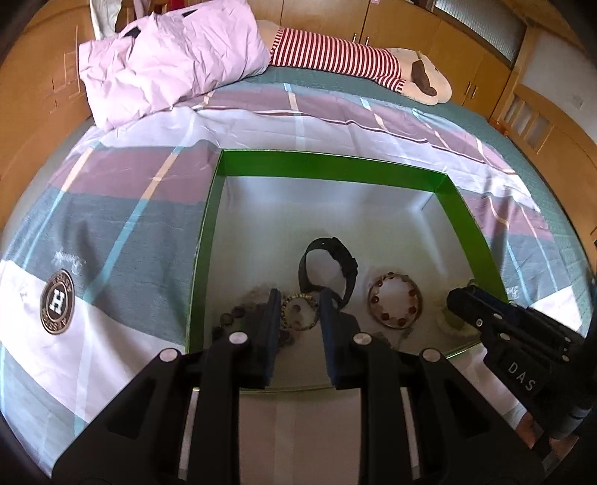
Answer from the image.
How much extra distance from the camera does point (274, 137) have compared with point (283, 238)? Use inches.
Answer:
4.7 in
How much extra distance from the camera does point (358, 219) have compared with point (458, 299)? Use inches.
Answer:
5.4 in
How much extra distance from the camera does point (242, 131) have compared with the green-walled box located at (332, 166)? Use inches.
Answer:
5.0 in
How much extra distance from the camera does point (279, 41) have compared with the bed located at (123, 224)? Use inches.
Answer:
15.1 in
